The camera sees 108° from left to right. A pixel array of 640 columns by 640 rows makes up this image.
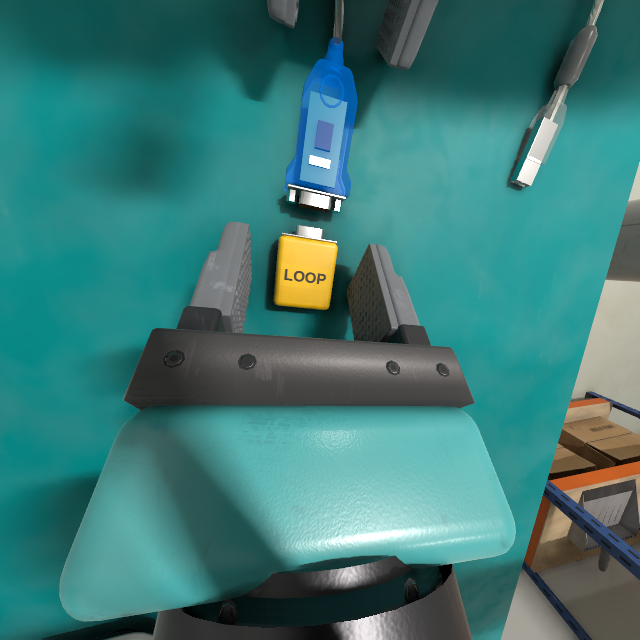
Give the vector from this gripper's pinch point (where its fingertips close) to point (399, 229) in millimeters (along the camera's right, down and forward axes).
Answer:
(58, -26, 19)

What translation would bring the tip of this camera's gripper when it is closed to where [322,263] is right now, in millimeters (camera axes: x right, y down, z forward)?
(9, 0, 1)

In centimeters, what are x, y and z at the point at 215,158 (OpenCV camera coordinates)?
(-5.5, -8.4, 12.0)

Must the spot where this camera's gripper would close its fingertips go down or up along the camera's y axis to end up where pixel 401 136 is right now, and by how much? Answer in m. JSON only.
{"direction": "up", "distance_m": 0.074}

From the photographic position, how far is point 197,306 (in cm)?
7.5

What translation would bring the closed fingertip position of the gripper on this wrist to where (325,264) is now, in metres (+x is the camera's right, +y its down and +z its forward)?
(0.011, 0.001, 0.001)

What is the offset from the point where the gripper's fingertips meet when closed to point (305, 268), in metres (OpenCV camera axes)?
(0.000, 0.003, -0.001)

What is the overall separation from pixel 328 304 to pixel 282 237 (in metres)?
0.045

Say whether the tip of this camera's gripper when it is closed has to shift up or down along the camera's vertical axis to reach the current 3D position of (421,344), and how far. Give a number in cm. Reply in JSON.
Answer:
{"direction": "down", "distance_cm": 4.1}

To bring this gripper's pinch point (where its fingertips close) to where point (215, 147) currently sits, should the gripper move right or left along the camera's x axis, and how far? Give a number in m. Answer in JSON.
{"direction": "left", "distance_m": 0.046}

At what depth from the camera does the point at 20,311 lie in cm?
12.1

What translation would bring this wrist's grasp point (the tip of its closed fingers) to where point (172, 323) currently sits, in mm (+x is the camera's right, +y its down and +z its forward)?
(-80, 34, 9)

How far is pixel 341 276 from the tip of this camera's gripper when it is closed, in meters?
0.029

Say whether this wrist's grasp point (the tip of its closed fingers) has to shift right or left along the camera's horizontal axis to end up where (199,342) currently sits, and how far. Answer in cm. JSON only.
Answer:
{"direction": "left", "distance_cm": 2.5}

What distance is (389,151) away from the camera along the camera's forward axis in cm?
13.4

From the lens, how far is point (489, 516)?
53 millimetres

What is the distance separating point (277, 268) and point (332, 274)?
31 mm

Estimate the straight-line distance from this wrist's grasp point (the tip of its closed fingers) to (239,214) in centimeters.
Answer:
4.6

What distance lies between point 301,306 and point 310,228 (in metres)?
0.043

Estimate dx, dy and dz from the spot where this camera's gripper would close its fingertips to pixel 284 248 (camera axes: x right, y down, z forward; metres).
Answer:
(-0.011, -0.006, -0.005)
